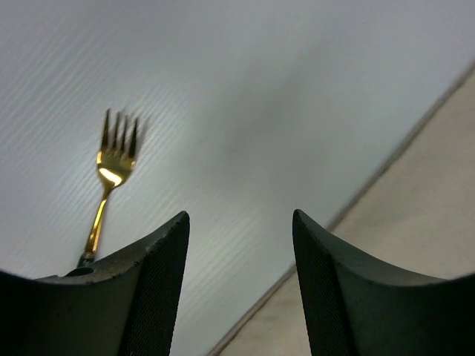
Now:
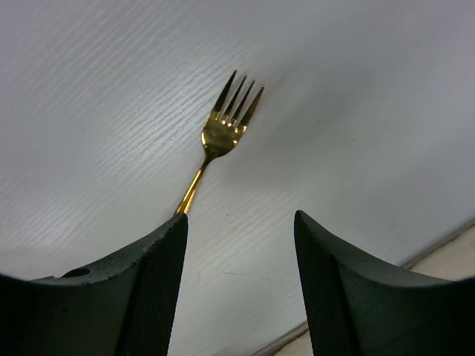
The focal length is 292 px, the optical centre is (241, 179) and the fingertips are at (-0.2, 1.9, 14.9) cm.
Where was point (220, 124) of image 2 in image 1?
[111, 157]
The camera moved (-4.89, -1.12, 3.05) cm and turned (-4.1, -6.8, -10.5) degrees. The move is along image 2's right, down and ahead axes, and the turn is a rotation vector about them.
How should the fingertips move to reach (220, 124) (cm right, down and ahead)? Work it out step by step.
Same point in image 1: (111, 157)
Lens distortion: small
Corrected for the turn = (111, 157) rotated by (4.1, 6.8, 10.5) degrees = (157, 118)
Parallax in x = 157 − 220 = -63 px
Pixels from centre = 157 − 241 = -84 px
Depth = (focal length × move right − pixels from centre × move ahead) / parallax = (292 × (-4.89) − (-84) × 3.05) / (-63) = (-1427.88 − (-256.2)) / (-63) = -1171.68 / (-63) = 18.6 cm
Right of the camera = (x − centre x) × depth / focal length = (220 − 241) × 18.6 / 292 = -1.3 cm
Down from the camera = (y − centre y) × depth / focal length = (124 − 179) × 18.6 / 292 = -3.5 cm
Offset = (right, down, depth) − fingertips = (-1.3, -3.5, 18.6) − (-0.2, 1.9, 14.9) = (-1.1, -5.4, 3.7) cm
Would the fingertips close on that exact spot? no
